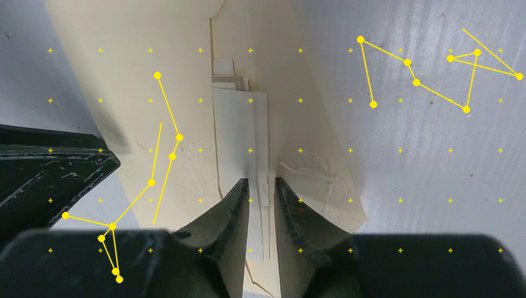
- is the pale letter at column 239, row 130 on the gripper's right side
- no
